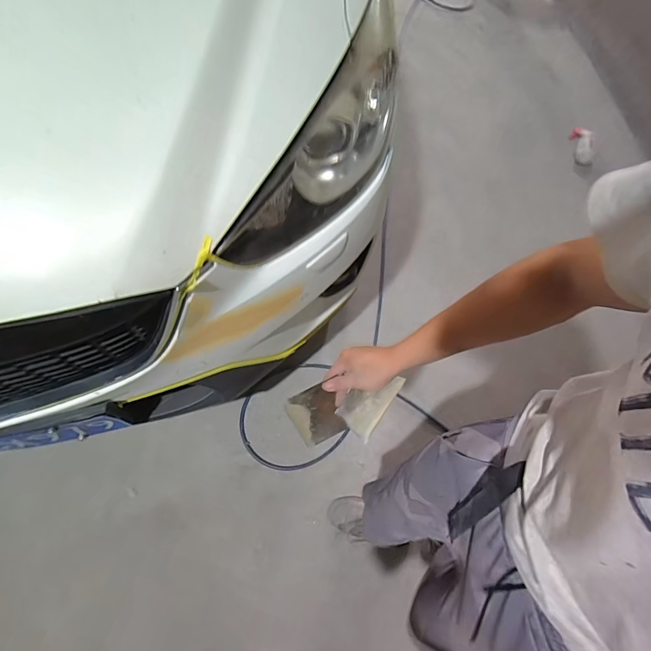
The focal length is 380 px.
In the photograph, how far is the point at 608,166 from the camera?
76.04 inches

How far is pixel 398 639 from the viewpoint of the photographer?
44.08 inches

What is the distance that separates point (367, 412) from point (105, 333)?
0.414 meters

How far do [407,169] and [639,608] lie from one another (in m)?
1.769

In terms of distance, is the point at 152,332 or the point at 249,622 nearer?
the point at 152,332

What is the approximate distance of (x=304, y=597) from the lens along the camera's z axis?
112.0 centimetres

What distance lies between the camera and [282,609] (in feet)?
3.593

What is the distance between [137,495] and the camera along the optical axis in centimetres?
114.3

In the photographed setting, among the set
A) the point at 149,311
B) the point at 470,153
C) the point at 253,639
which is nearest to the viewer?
the point at 149,311

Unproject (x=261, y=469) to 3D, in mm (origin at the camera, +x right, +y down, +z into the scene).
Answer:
(-210, 471, 1226)

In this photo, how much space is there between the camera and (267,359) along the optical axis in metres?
0.970

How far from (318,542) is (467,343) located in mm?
951

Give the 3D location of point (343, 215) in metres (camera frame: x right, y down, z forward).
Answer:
(0.034, -0.204, 0.695)

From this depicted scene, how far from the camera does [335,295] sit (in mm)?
978

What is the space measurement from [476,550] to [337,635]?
32.39 inches

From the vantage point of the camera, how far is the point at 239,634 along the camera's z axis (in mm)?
1083

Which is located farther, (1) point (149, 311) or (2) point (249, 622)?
(2) point (249, 622)

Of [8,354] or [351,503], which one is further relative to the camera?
[351,503]

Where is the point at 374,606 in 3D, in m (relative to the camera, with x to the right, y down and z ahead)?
(0.150, 0.857, 1.147)

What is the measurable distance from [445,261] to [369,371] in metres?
1.151

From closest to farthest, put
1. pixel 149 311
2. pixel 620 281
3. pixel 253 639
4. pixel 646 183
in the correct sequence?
pixel 646 183, pixel 620 281, pixel 149 311, pixel 253 639

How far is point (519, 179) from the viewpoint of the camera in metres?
1.848

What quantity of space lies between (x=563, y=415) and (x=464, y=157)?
5.497ft
